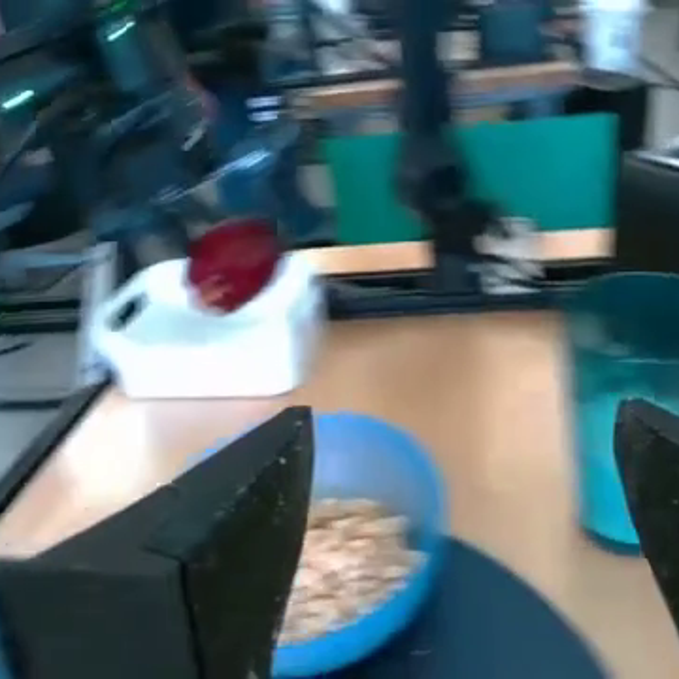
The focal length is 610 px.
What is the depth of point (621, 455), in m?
0.104
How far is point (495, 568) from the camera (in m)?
0.375
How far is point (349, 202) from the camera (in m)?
1.916
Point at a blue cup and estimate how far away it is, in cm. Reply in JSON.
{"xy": [659, 329], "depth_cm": 35.3}
